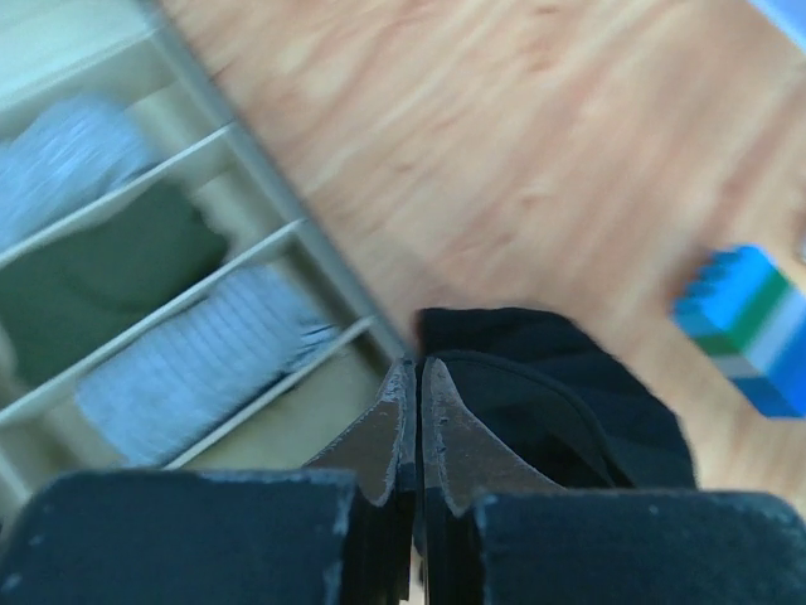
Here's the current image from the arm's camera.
For the shortest reach from an image edge to the fabric located at column 176, row 383, should the arm enter from the right or left edge?
A: left B: right
=> A
Which half of the picture would contain the fabric located at column 176, row 383, left or right, after a flip that keeps the left and right edges where they are?
A: left B: right
=> A
What sign is the cloth located at column 76, row 290's horizontal offset from centre if leftward counts as positive, negative or positive?
A: positive B: negative
=> A
